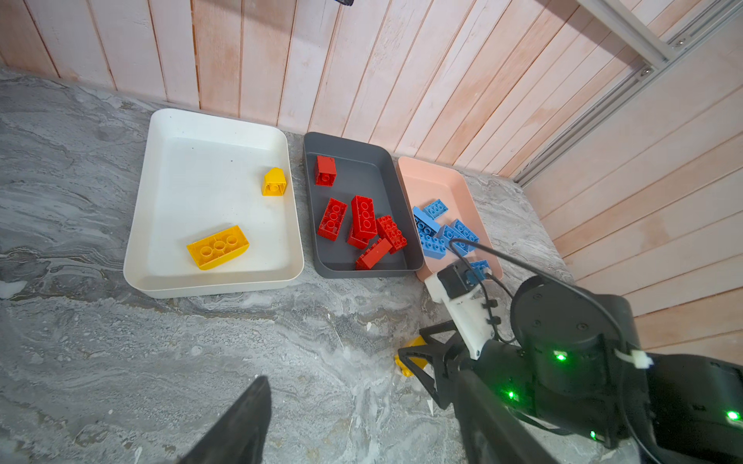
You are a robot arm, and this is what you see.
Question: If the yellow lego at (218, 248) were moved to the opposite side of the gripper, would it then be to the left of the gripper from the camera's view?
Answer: no

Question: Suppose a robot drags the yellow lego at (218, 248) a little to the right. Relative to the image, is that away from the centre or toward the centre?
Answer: toward the centre

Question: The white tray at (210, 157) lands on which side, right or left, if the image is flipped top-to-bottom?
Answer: left

